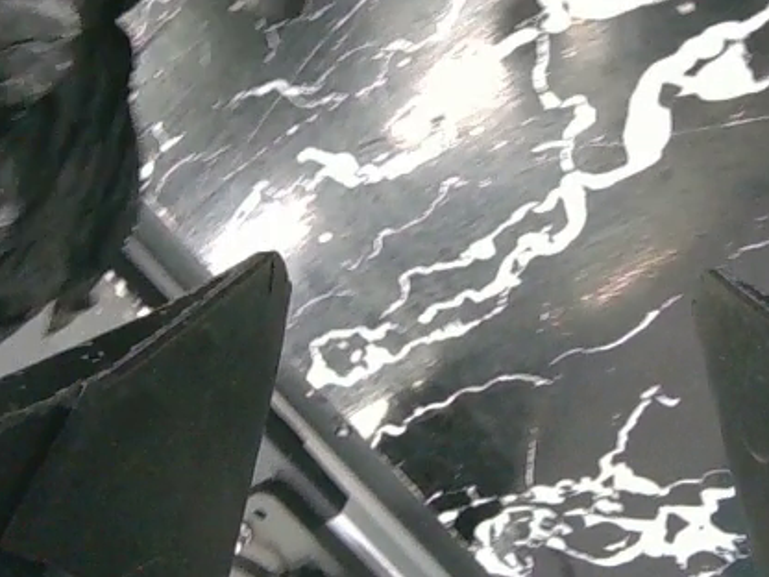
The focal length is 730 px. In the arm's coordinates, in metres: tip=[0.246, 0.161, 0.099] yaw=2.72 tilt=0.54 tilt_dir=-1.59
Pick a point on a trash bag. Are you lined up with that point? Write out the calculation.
Trash bag: at (17, 171)
Going straight down, the gripper lands at: (550, 147)
Gap right in the picture ~ -0.111 m
Gap up in the picture ~ 0.016 m, ignoring height (the point only appears below the landing spot because of the viewpoint)
Picture right, in the arm's axes = (cos(yaw), sin(yaw)) = (cos(2.72), sin(2.72)) = (-0.912, 0.409)
Picture up, in the arm's axes = (-sin(yaw), cos(yaw)) = (-0.409, -0.912)
Move = gap right * picture right + gap up * picture up = -0.111 * (-0.912, 0.409) + 0.016 * (-0.409, -0.912) = (0.095, -0.060) m
Target = tip + move = (0.246, 0.161) + (0.095, -0.060) = (0.341, 0.101) m
Length of the move = sqrt(0.095**2 + (-0.060)**2) = 0.112 m
Lined up (within 0.02 m)? 0.112 >= 0.02, so no
